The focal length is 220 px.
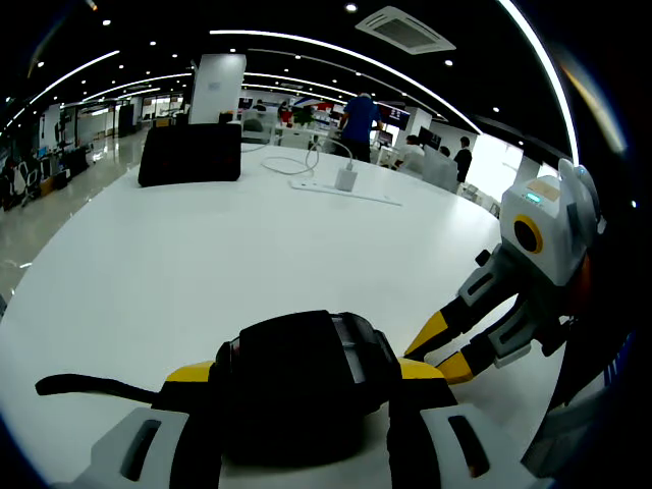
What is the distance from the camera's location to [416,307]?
0.223m

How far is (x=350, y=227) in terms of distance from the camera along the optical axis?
0.344 metres

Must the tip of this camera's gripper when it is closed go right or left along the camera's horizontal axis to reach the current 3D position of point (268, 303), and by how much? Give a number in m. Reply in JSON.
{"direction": "left", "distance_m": 0.044}

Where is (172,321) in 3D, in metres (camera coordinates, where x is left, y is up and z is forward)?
(0.115, -0.051, 0.143)

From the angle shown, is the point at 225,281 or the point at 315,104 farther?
the point at 315,104

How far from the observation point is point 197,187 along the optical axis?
1.152ft

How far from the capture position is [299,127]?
3037mm

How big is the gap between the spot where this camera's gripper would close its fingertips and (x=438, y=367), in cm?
9.4

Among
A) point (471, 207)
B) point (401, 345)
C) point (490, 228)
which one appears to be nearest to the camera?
point (401, 345)

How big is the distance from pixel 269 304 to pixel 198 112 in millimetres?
5446

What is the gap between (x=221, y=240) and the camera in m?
0.242

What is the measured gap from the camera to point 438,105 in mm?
3954

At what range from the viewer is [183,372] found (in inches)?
3.03

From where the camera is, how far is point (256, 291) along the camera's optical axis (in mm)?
193

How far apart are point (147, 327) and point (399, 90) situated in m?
6.079

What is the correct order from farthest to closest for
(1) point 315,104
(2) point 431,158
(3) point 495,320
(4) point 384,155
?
(1) point 315,104
(4) point 384,155
(2) point 431,158
(3) point 495,320

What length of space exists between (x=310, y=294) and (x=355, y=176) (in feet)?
1.208

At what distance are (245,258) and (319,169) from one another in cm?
49.4

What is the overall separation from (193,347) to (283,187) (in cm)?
36.5

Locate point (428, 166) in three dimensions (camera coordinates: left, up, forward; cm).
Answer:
(-86.0, 69.3, 137.1)

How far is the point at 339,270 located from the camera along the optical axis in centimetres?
24.7

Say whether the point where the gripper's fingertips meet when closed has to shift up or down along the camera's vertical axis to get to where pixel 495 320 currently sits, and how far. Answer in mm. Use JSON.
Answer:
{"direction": "down", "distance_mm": 35}

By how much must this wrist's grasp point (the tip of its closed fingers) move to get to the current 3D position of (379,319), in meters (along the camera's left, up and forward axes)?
(-0.059, -0.001, 0.082)

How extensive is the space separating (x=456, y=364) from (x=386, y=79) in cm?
571.6

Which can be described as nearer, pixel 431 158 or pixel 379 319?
pixel 379 319

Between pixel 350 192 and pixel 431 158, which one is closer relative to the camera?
pixel 350 192

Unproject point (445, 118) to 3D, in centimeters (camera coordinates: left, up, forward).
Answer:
(-381.6, 406.3, 446.9)
